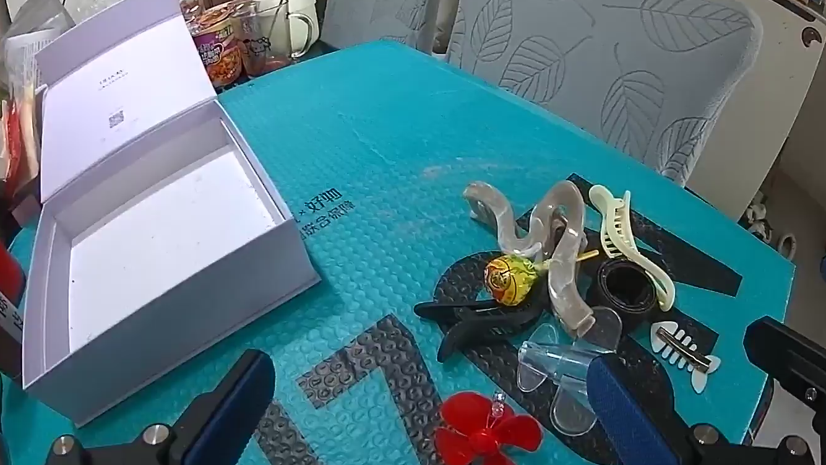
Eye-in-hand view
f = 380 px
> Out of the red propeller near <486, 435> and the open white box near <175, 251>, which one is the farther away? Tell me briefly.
The open white box is further away.
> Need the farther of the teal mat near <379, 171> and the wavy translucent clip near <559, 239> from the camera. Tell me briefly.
That's the teal mat.
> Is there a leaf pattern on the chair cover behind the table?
Yes, the chair cover has a leaf pattern.
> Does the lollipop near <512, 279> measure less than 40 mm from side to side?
yes
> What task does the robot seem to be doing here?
It seems to be tidying the small items on the table into the box.
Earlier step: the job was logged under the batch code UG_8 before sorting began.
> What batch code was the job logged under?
UG_8
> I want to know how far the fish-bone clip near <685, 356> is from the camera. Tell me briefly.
It's about 188 mm away.
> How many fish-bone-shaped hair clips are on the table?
Just one
